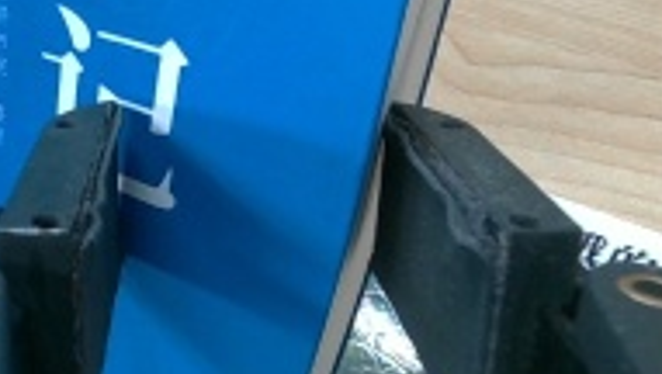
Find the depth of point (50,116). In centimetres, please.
Somewhere near 9.4 centimetres.

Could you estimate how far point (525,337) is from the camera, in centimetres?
The depth is 7.4 centimetres.

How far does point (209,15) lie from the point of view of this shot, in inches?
Somewhere near 3.3 inches.

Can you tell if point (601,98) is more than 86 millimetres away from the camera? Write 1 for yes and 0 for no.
1

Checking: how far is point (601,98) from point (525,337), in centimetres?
About 15.0 centimetres.

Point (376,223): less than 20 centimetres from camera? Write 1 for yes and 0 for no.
1

